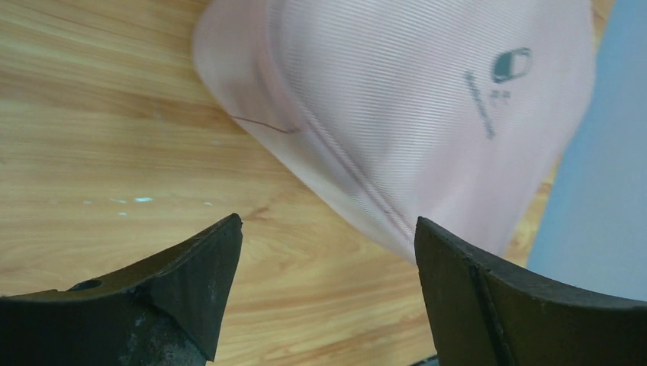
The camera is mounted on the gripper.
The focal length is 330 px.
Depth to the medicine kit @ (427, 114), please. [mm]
170 millimetres
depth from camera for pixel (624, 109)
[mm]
485 millimetres
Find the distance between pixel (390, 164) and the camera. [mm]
164 millimetres
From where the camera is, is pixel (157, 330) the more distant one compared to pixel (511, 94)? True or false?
false
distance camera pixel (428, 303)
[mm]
129 millimetres
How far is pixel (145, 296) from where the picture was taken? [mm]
71 millimetres
